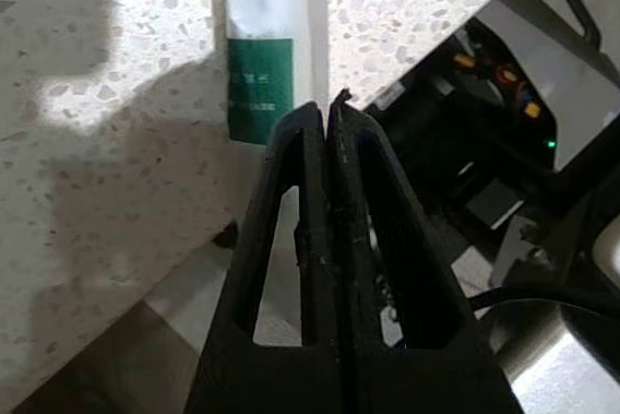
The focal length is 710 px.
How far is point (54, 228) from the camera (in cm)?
20.1
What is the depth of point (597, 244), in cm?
31.1
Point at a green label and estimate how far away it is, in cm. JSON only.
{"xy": [258, 57], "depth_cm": 18.4}
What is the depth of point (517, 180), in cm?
93.4
